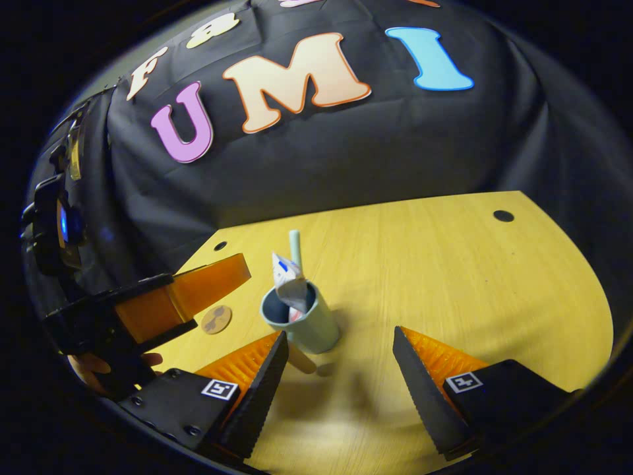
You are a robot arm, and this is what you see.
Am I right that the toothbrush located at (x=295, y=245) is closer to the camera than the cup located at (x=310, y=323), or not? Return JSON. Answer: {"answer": false}
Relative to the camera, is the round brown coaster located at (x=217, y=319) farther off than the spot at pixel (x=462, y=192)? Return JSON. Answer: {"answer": false}
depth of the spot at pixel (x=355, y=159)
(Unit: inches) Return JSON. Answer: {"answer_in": 21.1}
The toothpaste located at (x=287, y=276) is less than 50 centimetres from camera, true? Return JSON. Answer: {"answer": true}
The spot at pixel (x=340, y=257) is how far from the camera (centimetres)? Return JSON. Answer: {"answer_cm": 44.0}
